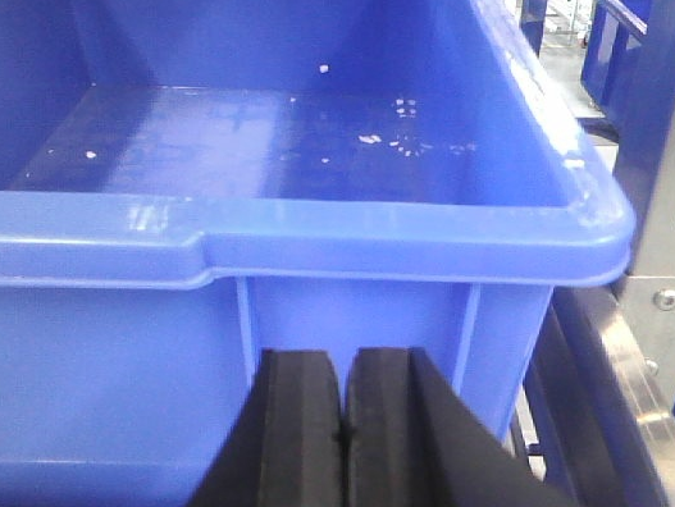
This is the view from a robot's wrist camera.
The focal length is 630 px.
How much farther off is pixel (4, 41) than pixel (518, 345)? Around 9.9 in
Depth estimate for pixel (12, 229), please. Around 6.7 in
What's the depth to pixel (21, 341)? Around 7.7 in
